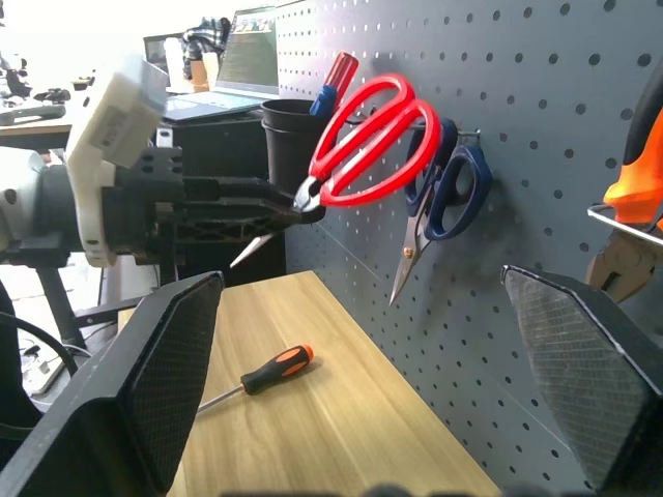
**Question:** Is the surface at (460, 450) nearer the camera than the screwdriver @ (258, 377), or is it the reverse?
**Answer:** surface at (460, 450)

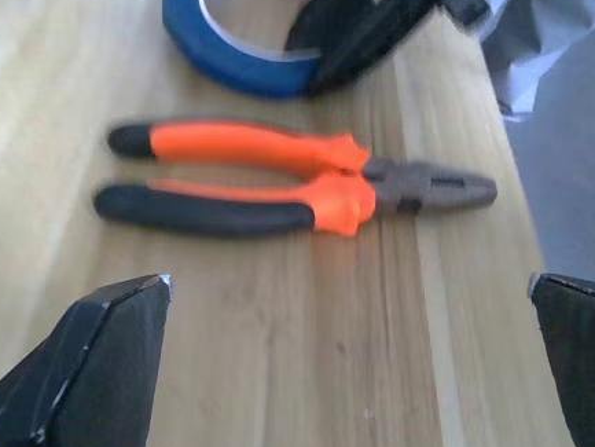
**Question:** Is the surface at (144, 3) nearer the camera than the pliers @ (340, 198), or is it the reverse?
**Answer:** pliers @ (340, 198)

